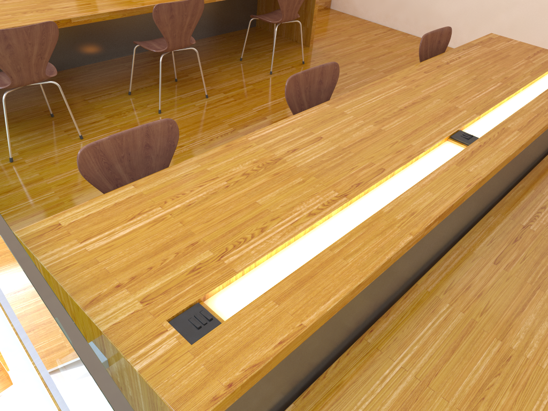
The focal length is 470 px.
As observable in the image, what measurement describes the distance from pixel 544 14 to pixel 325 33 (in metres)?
1.99

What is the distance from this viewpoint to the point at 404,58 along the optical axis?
449 centimetres

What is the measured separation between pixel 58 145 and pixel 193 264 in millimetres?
1916

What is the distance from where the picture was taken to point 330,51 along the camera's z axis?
4.46m

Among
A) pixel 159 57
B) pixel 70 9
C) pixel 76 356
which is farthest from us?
pixel 159 57

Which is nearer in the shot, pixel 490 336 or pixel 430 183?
pixel 490 336

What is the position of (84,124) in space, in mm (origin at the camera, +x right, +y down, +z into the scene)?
(-1189, -506, 2984)

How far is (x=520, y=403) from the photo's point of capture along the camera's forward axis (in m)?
1.35

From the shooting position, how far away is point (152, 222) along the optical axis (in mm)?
1366

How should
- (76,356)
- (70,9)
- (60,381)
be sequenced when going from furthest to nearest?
(70,9) → (60,381) → (76,356)

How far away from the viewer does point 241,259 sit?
1.28 meters

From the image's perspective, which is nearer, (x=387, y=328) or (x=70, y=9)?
(x=387, y=328)

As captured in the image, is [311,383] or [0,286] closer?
[311,383]

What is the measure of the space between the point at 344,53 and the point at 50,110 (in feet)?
8.73

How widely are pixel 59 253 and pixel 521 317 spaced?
4.83 ft

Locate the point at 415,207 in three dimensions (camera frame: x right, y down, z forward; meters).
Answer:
(0.46, 0.01, 1.53)

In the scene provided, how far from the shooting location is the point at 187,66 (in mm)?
3877

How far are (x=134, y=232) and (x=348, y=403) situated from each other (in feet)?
2.50

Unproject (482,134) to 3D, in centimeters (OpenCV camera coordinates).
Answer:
(90, -31, 205)

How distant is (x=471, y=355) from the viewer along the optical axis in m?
1.47

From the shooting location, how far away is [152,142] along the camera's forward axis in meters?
1.68

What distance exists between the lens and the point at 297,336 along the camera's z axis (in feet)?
3.59

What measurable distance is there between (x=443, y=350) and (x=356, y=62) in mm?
3300
